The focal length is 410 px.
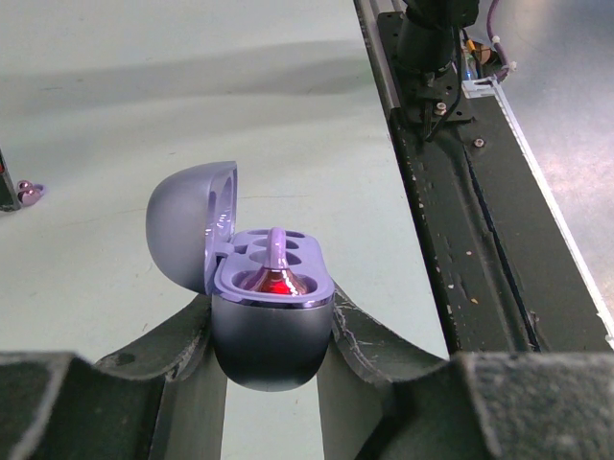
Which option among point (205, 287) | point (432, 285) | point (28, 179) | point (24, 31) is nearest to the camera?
point (205, 287)

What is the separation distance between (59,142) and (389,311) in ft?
1.270

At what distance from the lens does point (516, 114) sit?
0.465 metres

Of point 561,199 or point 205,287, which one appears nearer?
point 205,287

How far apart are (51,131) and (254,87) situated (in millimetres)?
235

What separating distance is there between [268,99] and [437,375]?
473mm

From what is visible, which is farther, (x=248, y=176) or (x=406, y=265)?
(x=248, y=176)

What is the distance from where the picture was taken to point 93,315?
33.6cm

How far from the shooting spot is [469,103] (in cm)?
46.8

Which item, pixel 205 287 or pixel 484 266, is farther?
pixel 484 266

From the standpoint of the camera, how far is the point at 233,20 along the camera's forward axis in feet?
1.805

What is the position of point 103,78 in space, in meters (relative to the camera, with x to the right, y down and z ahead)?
(-0.250, -0.186, 0.488)

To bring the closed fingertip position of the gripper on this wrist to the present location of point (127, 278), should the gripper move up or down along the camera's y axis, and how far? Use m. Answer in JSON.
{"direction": "down", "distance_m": 0.024}

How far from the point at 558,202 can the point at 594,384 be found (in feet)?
1.410

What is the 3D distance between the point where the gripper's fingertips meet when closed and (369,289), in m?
0.220

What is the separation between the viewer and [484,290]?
0.356 meters

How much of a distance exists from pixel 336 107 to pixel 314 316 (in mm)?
414

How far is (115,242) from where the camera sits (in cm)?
37.2

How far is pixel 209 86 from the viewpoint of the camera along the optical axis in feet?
1.582

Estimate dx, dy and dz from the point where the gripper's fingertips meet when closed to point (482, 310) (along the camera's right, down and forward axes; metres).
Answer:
(0.154, 0.047, 0.199)

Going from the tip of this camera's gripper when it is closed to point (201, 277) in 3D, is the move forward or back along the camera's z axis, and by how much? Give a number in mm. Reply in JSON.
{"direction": "back", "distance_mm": 51}

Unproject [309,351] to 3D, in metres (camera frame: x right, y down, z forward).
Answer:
(0.000, 0.023, 0.079)

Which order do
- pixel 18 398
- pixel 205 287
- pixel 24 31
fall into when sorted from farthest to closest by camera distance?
pixel 24 31 → pixel 205 287 → pixel 18 398

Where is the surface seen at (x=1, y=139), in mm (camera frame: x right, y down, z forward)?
(-340, -101, 434)

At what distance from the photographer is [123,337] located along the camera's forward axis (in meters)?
0.328

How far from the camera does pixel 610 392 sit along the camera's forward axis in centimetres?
3.4

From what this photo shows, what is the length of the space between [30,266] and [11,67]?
0.301 m
